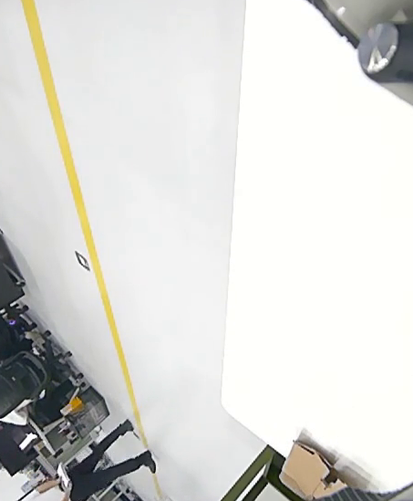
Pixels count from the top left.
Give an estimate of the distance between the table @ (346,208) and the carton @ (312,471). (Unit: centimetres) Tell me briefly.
That's roughly 51.2 centimetres.

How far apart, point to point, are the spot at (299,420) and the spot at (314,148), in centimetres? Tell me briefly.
About 46.1 centimetres.

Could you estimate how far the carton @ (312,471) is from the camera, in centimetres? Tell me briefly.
Roughly 70.2 centimetres.

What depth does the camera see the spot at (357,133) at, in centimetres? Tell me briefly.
That's 35.0 centimetres.

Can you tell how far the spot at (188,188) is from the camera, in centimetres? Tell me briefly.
The spot at (188,188) sits about 161.2 centimetres away.

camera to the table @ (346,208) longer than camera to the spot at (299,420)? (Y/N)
N

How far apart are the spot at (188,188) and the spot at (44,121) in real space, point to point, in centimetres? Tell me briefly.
About 92.8 centimetres apart.

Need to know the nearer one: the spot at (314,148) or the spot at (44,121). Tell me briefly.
The spot at (314,148) is closer.

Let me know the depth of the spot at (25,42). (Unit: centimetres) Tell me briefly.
About 185.2 centimetres.

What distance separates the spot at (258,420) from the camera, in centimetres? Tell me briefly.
76.6 centimetres, roughly.

